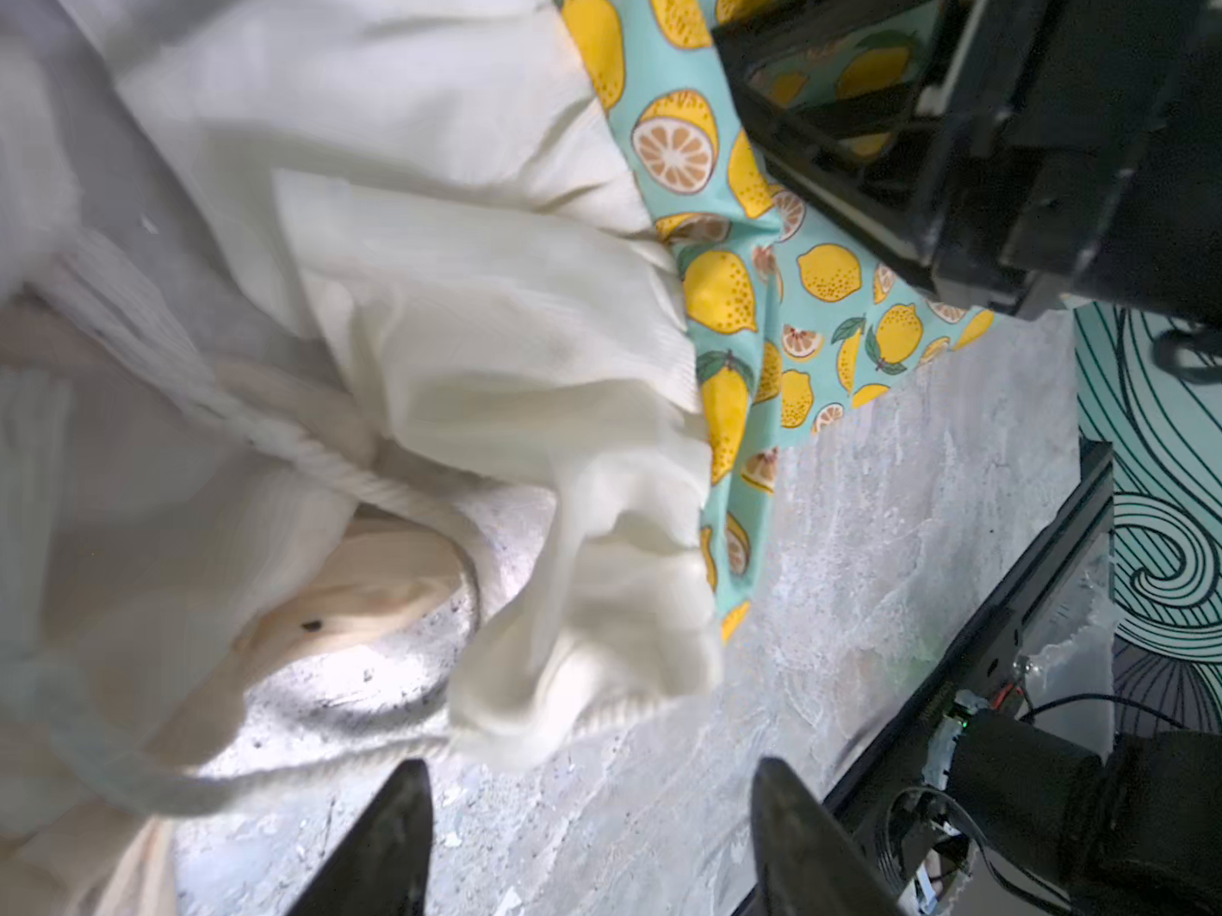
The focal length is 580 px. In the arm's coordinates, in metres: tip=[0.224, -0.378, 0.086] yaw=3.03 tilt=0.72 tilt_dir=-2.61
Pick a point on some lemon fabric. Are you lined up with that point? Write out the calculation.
Lemon fabric: at (810, 330)
Going straight down, the gripper lands at: (435, 631)
Error right in the image ≈ 0.108 m
Error up in the image ≈ 0.079 m
Image right, in the arm's axes = (cos(yaw), sin(yaw)) = (cos(3.03), sin(3.03)) = (-0.994, 0.111)
Image up, in the arm's axes = (-sin(yaw), cos(yaw)) = (-0.111, -0.994)
Move = error right × image right + error up × image up = 0.108 × (-0.994, 0.111) + 0.079 × (-0.111, -0.994) = (-0.116, -0.067) m
Target = tip + move = (0.224, -0.378) + (-0.116, -0.067) = (0.108, -0.445) m
Distance to move = √((-0.116)² + (-0.067)²) = 0.134 m
Lined up (within 0.02 m)? 0.134 ≥ 0.02, so no
